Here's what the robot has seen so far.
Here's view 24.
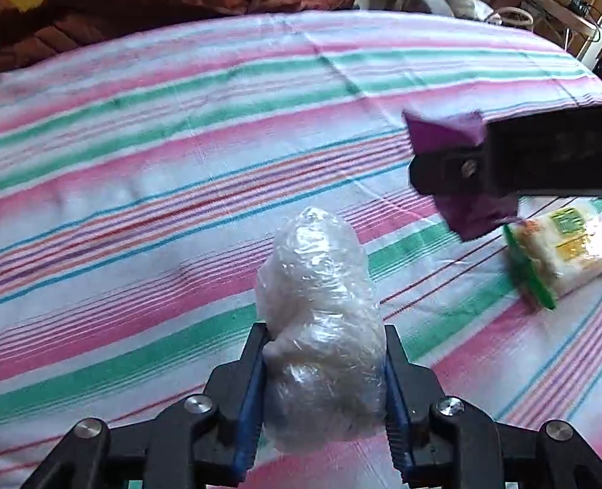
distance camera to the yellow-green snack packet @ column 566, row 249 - 18.1 cm
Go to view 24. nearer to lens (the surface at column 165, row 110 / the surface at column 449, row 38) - the surface at column 165, row 110
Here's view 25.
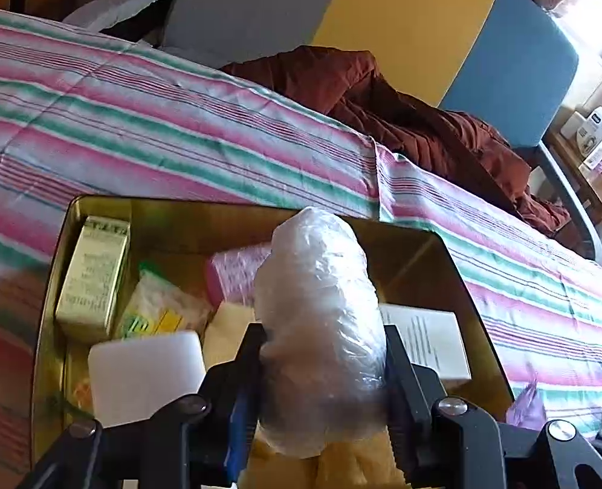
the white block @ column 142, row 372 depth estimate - 14.9 cm
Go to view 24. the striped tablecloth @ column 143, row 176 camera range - 19.3 cm
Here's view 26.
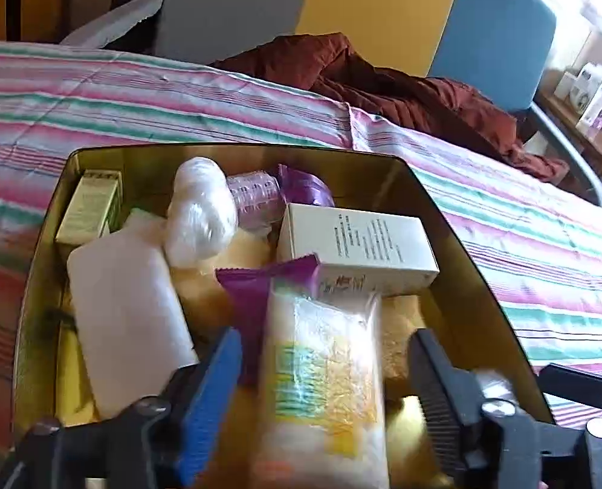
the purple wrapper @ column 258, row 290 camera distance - 18.2 cm
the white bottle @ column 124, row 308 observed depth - 16.7 cm
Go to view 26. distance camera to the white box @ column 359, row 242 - 22.8 cm
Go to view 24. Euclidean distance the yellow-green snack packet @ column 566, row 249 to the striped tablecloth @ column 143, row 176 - 25.0 cm
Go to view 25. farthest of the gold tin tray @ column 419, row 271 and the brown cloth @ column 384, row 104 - the brown cloth
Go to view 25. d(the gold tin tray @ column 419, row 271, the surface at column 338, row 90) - 34.2 cm
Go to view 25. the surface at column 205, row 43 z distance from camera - 82.1 cm
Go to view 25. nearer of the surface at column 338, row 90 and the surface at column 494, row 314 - the surface at column 494, row 314
